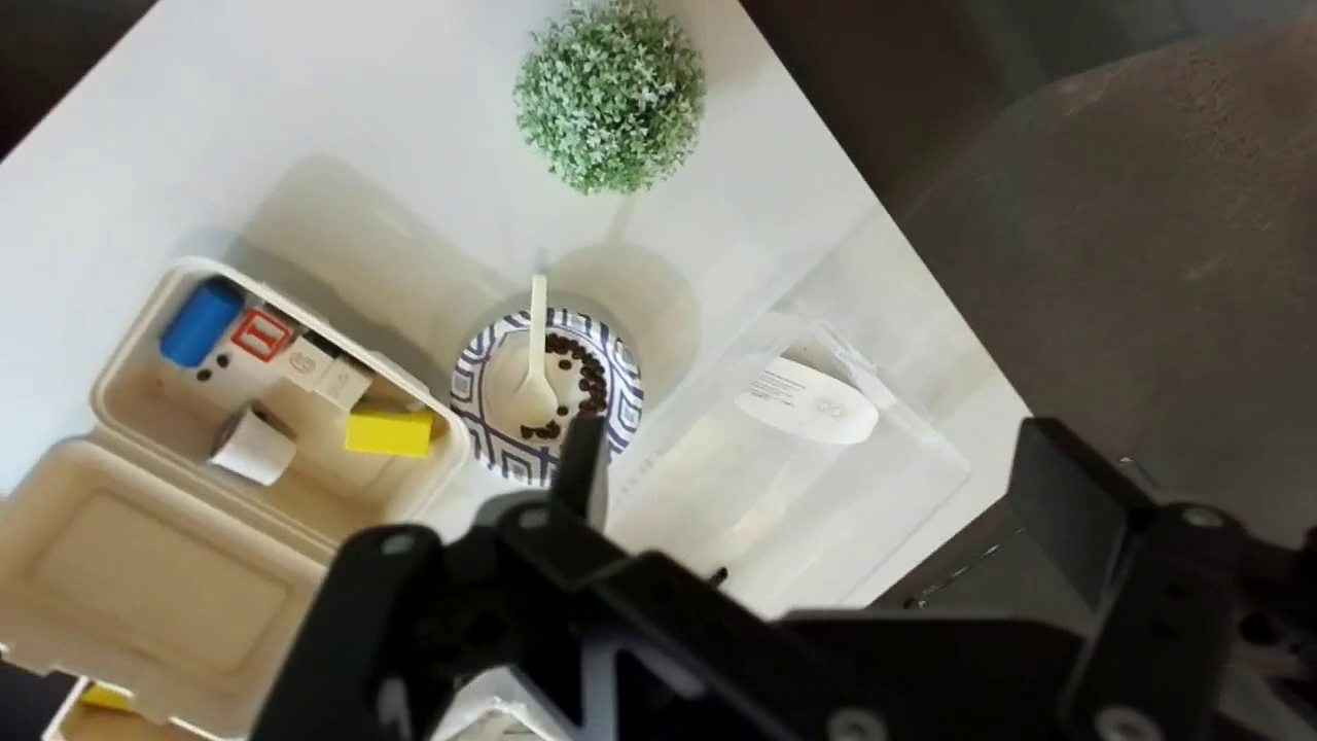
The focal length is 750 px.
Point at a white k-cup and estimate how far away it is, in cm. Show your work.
Position in the image: (254, 449)
Endpoints: (242, 475), (269, 421)
Size in pixels = sqrt((269 - 242)**2 + (475 - 421)**2) = 60 px
True size ~ 4.4 cm
Depth = focal length * true size / size in pixels = 750 * 4.4 / 60 = 55.0 cm
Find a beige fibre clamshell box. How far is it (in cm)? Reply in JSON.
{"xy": [340, 467], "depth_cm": 62.0}
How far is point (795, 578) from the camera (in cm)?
73.8
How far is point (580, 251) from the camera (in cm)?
59.9
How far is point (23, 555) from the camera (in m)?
0.53
